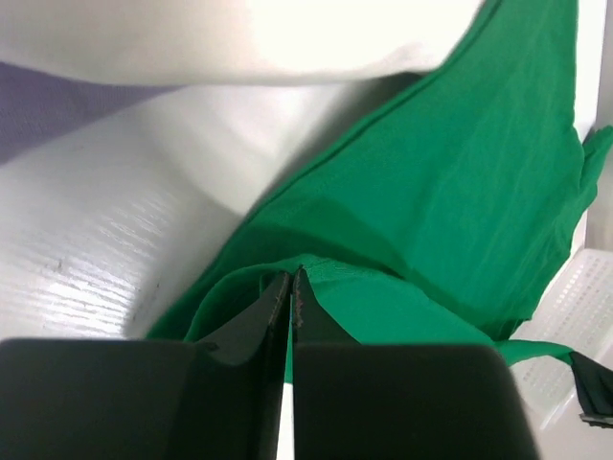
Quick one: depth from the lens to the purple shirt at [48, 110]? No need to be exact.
11 cm.
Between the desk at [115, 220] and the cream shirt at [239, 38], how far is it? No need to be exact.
8 cm.
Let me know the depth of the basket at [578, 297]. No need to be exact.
81 cm.
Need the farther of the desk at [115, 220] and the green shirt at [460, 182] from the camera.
The green shirt.
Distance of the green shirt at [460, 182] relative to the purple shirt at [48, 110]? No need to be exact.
26 cm.
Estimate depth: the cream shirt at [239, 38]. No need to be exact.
9 cm.
